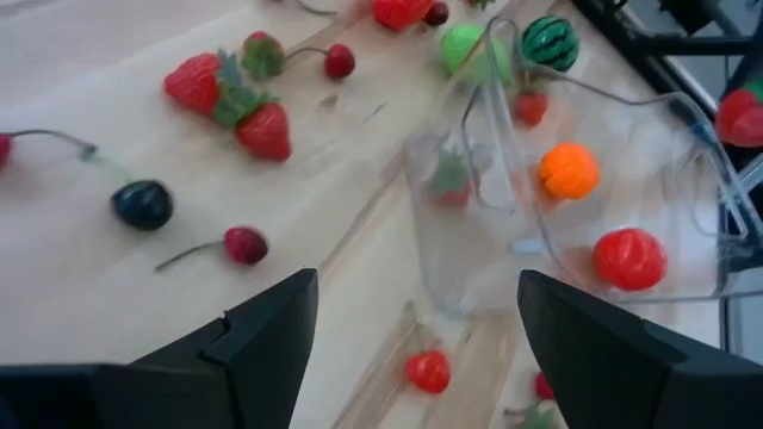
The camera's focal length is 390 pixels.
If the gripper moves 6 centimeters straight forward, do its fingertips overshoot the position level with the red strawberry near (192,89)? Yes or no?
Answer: no
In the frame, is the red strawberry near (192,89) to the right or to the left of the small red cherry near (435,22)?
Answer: left
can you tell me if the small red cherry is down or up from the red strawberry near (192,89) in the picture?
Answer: up
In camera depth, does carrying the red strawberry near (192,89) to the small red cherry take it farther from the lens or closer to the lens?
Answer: farther
